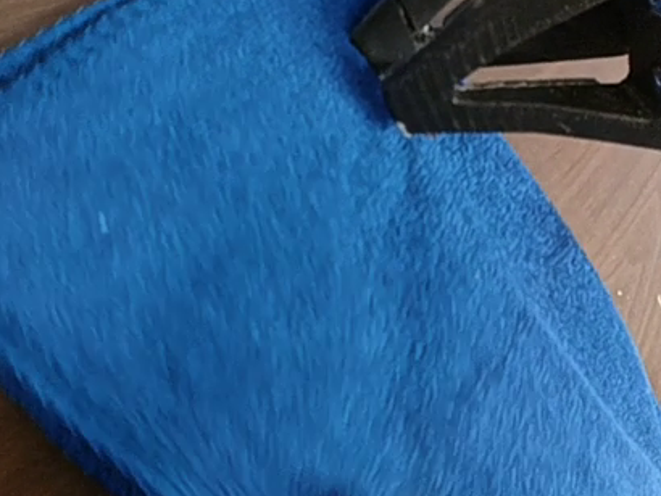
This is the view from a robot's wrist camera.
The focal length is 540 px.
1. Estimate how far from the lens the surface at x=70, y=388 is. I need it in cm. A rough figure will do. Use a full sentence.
Along the camera's viewing axis, the surface at x=70, y=388 is 7 centimeters out.
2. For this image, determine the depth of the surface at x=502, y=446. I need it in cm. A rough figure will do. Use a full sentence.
The surface at x=502, y=446 has a depth from the camera of 12 centimeters.
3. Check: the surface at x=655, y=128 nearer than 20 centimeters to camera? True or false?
True
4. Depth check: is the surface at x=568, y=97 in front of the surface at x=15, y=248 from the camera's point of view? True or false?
False
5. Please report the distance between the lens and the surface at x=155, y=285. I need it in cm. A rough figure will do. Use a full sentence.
The surface at x=155, y=285 is at a depth of 8 centimeters.
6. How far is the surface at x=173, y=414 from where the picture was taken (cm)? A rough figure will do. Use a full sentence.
The depth of the surface at x=173, y=414 is 8 centimeters.
